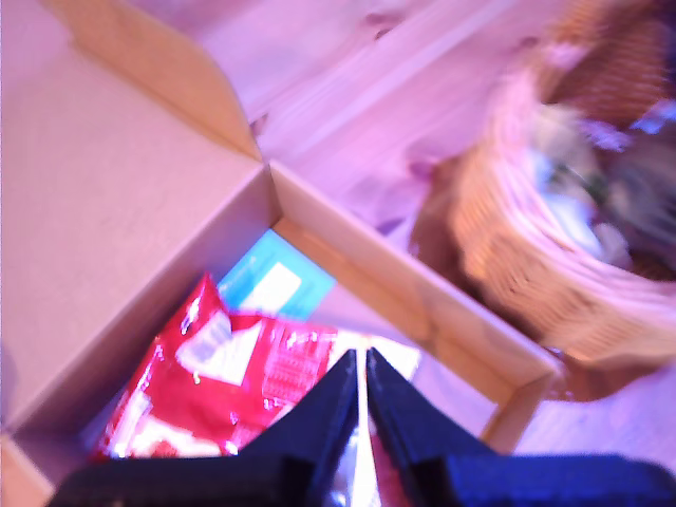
The image puts the surface at (59, 208) at a depth of 11.5 inches.
From the camera's viewpoint, the closer of the surface at (540, 260) and the surface at (109, 319) is the surface at (540, 260).
The estimated depth of the surface at (145, 302) from the camera is 10.8 inches.
Between the surface at (228, 45) and the surface at (163, 189), the nearer to the camera turns out to be the surface at (163, 189).
Relative to the camera, the surface at (136, 334) sits at a depth of 11.1 inches.
A string stretched from the surface at (59, 208) to the surface at (136, 334) would measure 3.6 inches.
The distance from the surface at (145, 302) to the surface at (540, 260) is 8.4 inches.
The actual distance between the surface at (109, 319) and the surface at (228, 45) is close to 10.6 inches.
